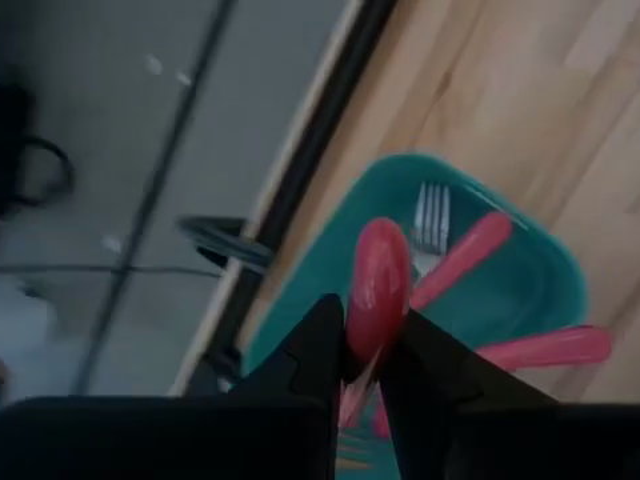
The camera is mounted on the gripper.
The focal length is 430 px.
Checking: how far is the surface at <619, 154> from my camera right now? 27.0 centimeters.
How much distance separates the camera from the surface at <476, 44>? 31.0 centimeters.
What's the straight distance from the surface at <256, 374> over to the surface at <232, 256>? 30.3 centimeters.
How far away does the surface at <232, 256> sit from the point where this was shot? 36.2 centimeters.
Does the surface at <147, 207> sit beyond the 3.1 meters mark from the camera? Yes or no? No.
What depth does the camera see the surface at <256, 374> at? 6.6 centimeters.
